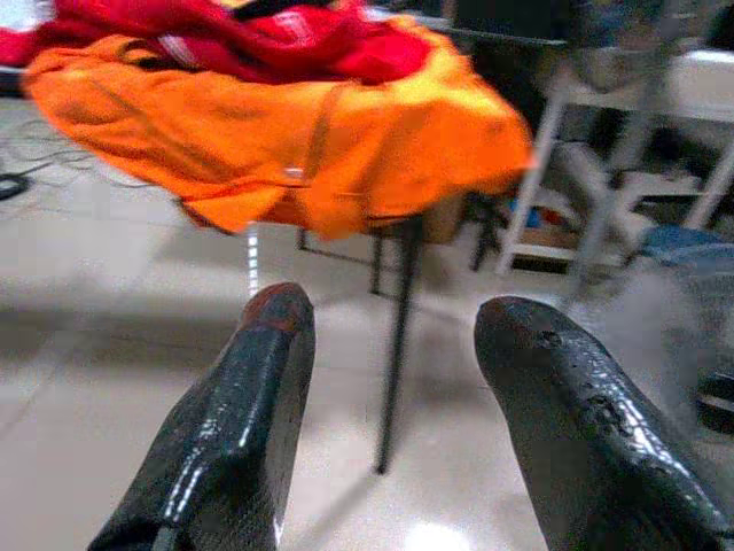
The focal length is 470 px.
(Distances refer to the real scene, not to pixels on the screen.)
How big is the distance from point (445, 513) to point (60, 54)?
0.94 m

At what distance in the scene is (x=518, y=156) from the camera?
1.686ft

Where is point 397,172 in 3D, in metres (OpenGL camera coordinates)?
(0.035, 0.108, -0.518)

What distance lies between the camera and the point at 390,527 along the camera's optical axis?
864 millimetres

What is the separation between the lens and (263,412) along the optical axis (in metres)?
0.06

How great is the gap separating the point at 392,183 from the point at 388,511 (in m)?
0.67

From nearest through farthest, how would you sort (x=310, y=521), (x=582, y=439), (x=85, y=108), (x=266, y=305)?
(x=582, y=439)
(x=266, y=305)
(x=85, y=108)
(x=310, y=521)

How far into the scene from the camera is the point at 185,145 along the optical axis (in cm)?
49.6

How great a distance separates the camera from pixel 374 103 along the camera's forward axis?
0.49 meters

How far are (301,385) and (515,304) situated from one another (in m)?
0.04

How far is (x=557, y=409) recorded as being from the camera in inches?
2.69

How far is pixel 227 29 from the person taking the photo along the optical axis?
47.4 centimetres

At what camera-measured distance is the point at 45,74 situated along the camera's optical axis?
47.4 centimetres

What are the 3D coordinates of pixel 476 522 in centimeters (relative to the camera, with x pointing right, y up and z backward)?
(21.3, -48.7, -88.3)

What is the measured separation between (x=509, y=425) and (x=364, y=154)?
17.34 inches

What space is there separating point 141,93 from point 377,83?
10.00 inches

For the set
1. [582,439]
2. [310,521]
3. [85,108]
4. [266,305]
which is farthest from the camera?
[310,521]

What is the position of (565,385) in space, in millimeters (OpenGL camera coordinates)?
(29, -17, -67)

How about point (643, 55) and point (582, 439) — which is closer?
point (582, 439)

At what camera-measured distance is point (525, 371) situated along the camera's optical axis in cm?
8.0

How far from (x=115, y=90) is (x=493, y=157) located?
1.336ft

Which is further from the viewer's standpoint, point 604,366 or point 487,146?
point 487,146

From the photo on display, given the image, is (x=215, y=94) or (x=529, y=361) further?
(x=215, y=94)
